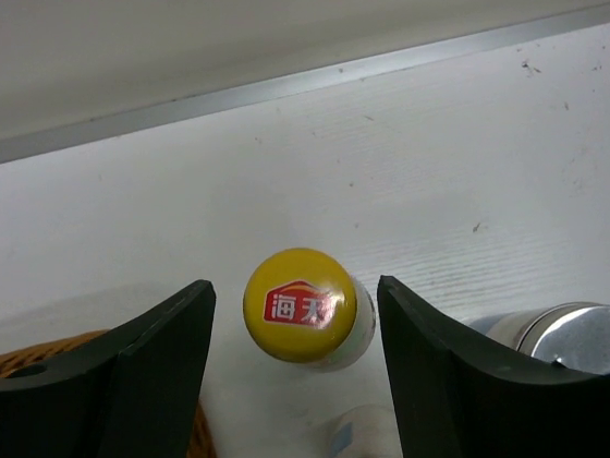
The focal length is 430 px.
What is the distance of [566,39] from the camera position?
0.342 m

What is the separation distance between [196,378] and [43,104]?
0.332 m

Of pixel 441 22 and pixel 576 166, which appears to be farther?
pixel 441 22

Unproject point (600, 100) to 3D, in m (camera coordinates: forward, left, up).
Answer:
(0.326, -0.229, 0.099)

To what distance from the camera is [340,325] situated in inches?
4.74

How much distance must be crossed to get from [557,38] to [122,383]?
40.0cm

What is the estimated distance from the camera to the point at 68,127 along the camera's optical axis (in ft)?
1.210

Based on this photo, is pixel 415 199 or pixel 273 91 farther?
pixel 273 91

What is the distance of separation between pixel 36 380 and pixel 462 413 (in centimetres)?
6.7

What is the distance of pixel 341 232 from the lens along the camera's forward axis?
0.319m

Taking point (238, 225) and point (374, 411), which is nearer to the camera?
point (374, 411)

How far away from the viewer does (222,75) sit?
366mm

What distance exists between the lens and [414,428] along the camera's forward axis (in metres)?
0.099

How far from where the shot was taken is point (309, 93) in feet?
1.150

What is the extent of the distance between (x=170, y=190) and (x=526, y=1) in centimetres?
32.4

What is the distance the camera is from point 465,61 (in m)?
0.344

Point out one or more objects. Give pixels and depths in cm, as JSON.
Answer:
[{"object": "table", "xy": [449, 164], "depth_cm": 32.4}]

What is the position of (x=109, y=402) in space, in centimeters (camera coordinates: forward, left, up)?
(7.3, 3.4, -3.0)
